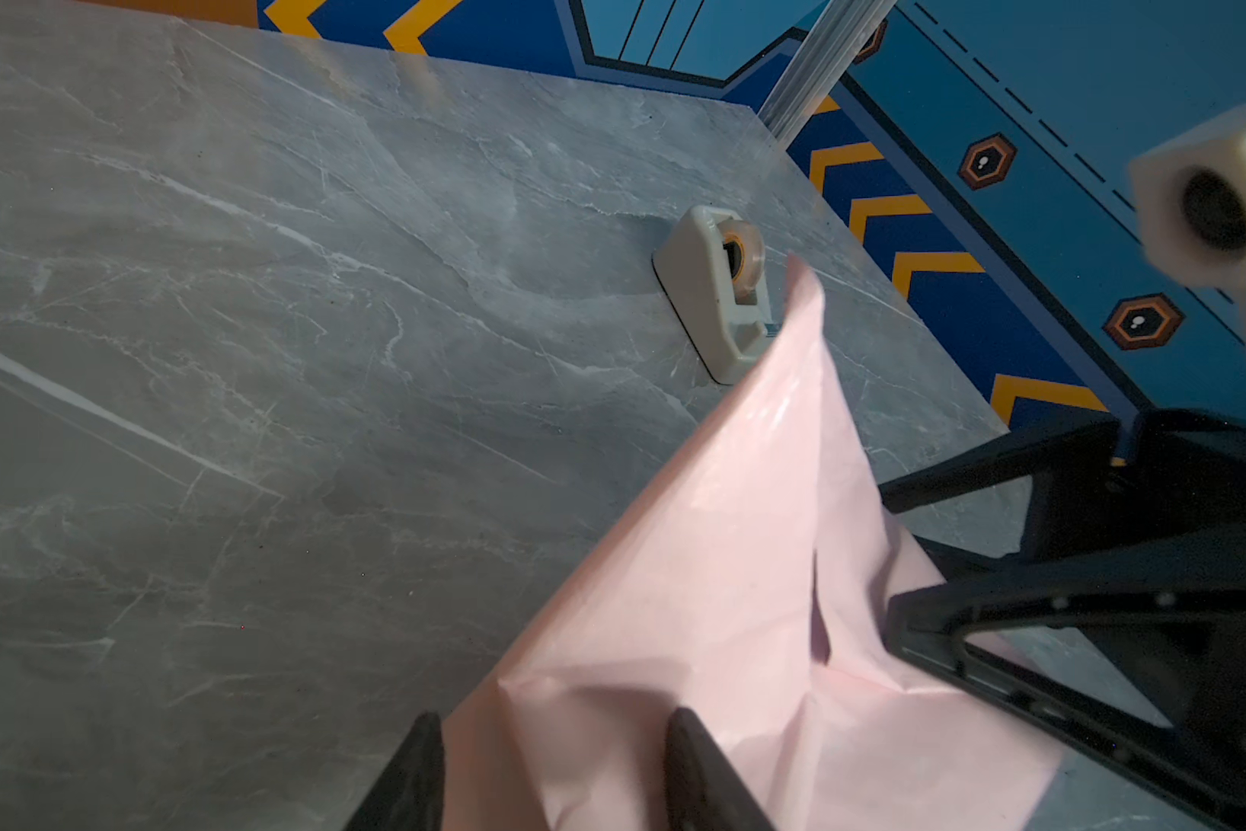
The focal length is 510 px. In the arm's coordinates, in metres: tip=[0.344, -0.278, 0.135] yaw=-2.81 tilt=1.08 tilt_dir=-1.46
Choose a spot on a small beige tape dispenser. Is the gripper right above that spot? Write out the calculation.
Small beige tape dispenser: at (715, 294)
Spot straight below the gripper: (426, 773)
Offset right in the image ≈ 0.154 m
Offset up in the image ≈ 0.261 m
Image right, in the arm's axes = (cos(yaw), sin(yaw)) = (cos(-2.81), sin(-2.81)) = (-0.946, -0.326)
Image up, in the arm's axes = (-sin(yaw), cos(yaw)) = (0.326, -0.946)
Move = offset right * image right + offset up * image up = 0.154 * (-0.946, -0.326) + 0.261 * (0.326, -0.946) = (-0.061, -0.297) m
New position = tip + move = (0.344, -0.278) + (-0.061, -0.297) = (0.283, -0.575) m
Length of the move = sqrt((-0.061)^2 + (-0.297)^2) = 0.303 m
Lined up (within 0.02 m)? 0.303 >= 0.02, so no
